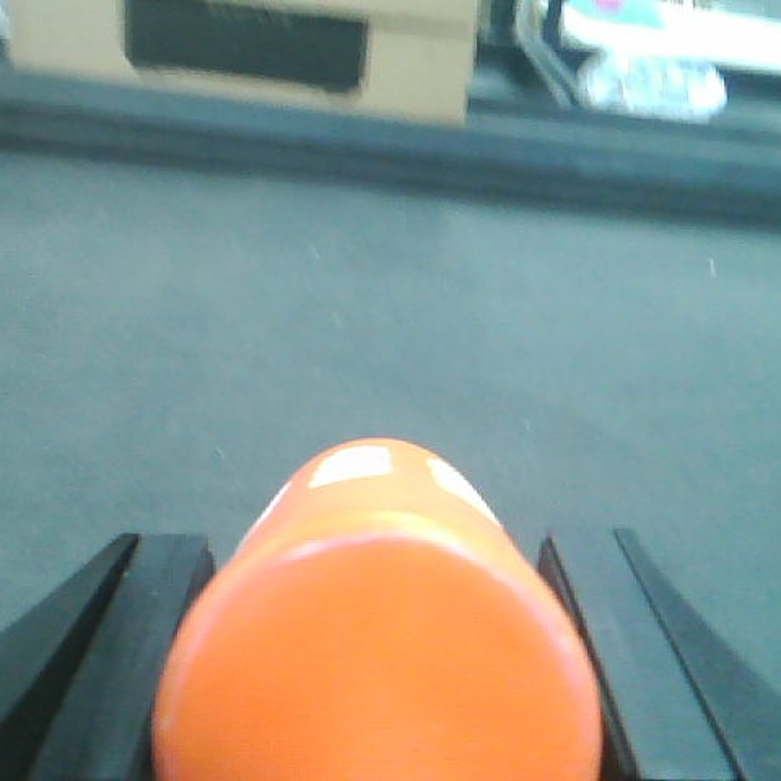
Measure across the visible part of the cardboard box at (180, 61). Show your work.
True span ≈ 44.5 cm
Edge pixels: (15, 61), (472, 61)
Apparent span = 472 - 15 = 457 px
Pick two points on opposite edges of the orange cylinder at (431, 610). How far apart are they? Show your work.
True span ≈ 3.9 cm
Edge pixels: (191, 610), (562, 610)
Apparent span = 562 - 191 = 371 px
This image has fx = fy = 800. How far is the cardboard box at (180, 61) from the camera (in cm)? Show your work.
Depth = focal length × true span / apparent span = 800 × 44.5 / 457 = 77.9 cm
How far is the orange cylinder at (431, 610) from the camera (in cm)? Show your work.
Depth = focal length × true span / apparent span = 800 × 3.9 / 371 = 8.4 cm
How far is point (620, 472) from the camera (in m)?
0.512
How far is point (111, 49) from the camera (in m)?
0.778
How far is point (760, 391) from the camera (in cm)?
61.1
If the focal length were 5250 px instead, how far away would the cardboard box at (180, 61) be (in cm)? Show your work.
Depth = focal length × true span / apparent span = 5250 × 44.5 / 457 = 511.2 cm
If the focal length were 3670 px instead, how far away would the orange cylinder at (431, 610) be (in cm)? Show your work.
Depth = focal length × true span / apparent span = 3670 × 3.9 / 371 = 38.6 cm
